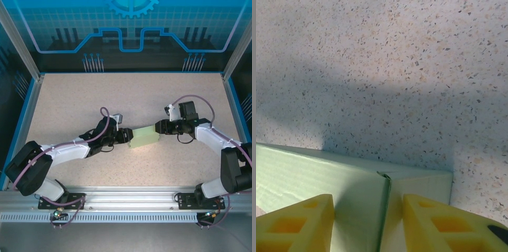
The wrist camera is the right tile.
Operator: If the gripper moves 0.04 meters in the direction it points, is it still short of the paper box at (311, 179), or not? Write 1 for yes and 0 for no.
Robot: 0
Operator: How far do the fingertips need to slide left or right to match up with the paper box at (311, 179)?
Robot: 3.0 centimeters to the left to line up with the paper box at (311, 179).
